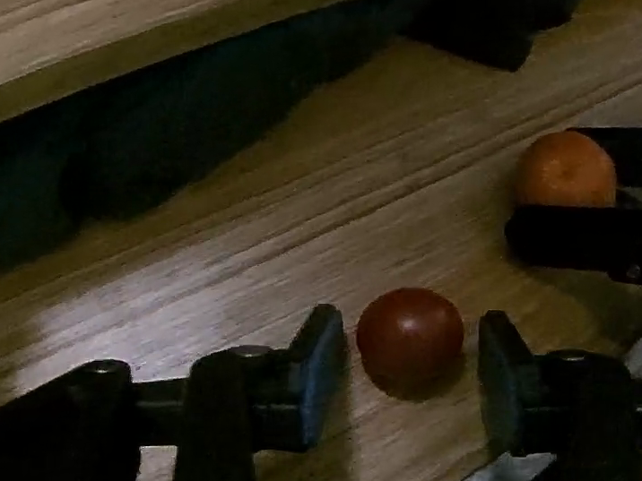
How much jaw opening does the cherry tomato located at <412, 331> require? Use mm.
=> 25 millimeters
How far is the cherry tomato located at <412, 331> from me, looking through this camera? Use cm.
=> 15.3 centimeters
